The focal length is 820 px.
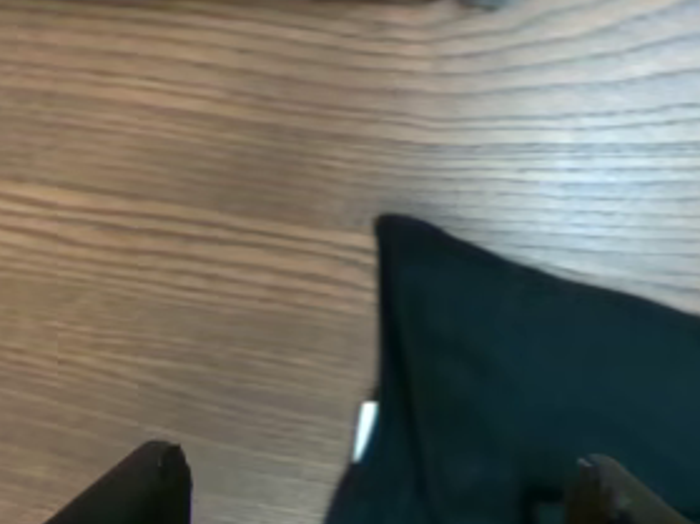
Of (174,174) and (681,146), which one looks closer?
(681,146)

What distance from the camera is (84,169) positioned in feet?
1.15

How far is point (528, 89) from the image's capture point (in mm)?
327

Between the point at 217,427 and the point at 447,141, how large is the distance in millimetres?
155

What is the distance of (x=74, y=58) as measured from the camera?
345mm

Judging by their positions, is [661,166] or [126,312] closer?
[661,166]

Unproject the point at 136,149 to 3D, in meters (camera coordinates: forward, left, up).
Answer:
(0.346, 0.090, 0.048)

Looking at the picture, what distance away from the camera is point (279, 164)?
0.34 metres

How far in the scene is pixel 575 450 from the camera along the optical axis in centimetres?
33.4

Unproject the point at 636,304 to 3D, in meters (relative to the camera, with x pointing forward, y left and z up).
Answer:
(0.330, -0.117, -0.017)

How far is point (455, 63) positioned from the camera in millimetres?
329

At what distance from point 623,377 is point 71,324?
0.759 ft

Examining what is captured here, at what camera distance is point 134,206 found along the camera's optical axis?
0.35m

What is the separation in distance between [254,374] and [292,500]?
0.06 m

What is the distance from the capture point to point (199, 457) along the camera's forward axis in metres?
0.36

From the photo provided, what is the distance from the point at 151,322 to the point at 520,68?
187 millimetres

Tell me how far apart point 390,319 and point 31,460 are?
16.7cm

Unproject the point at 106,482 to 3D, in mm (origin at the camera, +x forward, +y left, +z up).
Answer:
(84, 24, -22)

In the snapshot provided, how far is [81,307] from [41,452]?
0.216 ft

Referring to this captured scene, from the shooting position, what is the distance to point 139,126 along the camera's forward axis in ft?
1.13
